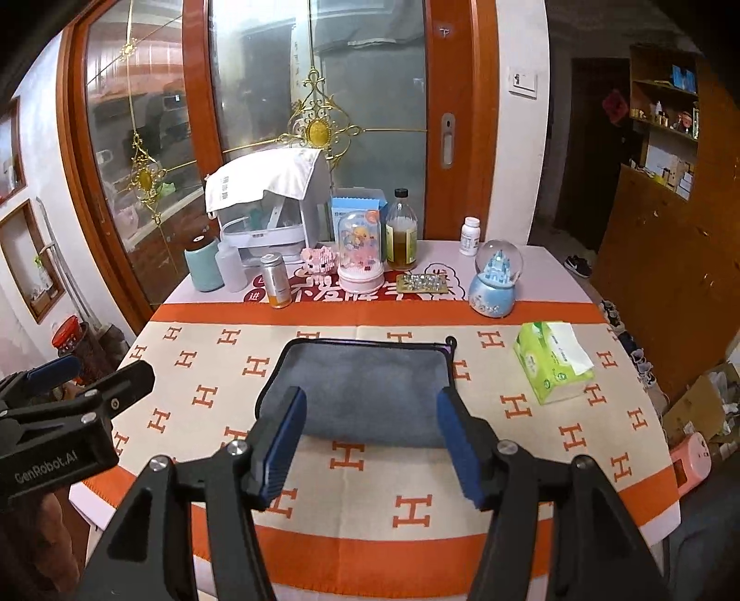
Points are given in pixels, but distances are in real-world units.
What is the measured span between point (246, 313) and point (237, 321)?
0.03 meters

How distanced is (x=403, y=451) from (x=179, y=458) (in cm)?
34.9

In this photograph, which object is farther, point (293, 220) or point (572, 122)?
point (572, 122)

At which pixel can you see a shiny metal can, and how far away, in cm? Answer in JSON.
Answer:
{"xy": [274, 279], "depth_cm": 55.6}

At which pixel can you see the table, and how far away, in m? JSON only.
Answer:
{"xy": [416, 508], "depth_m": 0.291}

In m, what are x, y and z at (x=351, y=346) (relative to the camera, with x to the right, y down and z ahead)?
(-0.034, 0.049, 0.490)

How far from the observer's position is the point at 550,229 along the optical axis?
110.01 inches

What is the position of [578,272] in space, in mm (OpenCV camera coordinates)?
(1884, -410, 2045)

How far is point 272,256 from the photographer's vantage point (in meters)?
0.55

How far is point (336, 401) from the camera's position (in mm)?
407

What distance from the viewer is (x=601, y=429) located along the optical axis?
0.33 m

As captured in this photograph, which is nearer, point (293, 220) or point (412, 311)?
point (412, 311)

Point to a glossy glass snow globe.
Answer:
[496, 277]

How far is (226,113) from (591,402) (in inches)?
44.14

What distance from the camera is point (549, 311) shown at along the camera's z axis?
1.823 feet

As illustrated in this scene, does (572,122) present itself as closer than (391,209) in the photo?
No

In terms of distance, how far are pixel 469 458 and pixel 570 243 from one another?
337.9 centimetres

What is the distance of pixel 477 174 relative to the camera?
2.230 feet

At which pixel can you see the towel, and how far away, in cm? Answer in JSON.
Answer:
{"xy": [370, 393], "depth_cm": 41.7}

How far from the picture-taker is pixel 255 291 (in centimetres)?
65.2

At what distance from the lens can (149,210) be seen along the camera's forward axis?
79.9 centimetres
